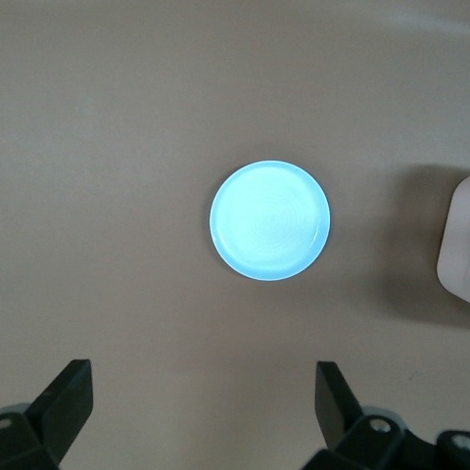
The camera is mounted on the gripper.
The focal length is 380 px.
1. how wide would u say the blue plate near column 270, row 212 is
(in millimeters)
187 mm
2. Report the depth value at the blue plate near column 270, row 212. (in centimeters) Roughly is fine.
60 cm
